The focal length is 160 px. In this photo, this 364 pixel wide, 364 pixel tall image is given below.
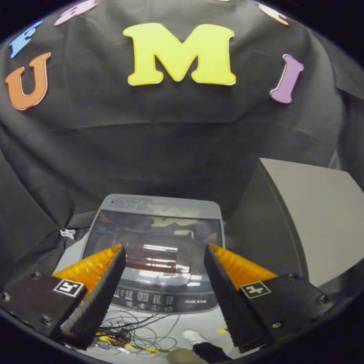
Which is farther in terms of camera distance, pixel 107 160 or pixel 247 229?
pixel 107 160

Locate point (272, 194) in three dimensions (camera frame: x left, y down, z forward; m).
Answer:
(-0.185, 0.029, 0.296)

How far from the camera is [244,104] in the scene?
536mm

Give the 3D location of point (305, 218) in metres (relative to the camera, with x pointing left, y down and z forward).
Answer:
(-0.219, 0.072, 0.217)

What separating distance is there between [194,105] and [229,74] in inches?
8.00

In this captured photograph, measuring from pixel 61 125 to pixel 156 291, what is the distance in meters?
0.776

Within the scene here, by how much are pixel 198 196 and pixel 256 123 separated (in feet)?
1.725

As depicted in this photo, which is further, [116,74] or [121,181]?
[121,181]

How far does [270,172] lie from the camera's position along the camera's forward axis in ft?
1.049

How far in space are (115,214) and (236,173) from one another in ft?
1.943

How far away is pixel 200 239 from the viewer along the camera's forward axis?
414mm

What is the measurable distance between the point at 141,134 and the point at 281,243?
2.002 feet

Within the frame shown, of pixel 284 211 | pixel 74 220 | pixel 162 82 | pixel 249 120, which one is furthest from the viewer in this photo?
pixel 74 220

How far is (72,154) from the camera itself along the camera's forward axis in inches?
24.66

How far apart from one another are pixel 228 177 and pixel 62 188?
935 mm

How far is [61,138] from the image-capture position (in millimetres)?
560

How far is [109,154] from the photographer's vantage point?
2.149ft

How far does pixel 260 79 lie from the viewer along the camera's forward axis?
1.472 ft

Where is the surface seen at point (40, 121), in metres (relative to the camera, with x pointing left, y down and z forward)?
(0.637, -0.324, 0.469)

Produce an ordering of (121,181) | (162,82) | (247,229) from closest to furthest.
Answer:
1. (247,229)
2. (162,82)
3. (121,181)

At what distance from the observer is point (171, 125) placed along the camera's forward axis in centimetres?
59.1

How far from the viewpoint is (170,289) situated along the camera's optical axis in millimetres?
322

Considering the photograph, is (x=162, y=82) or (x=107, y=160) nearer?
(x=162, y=82)
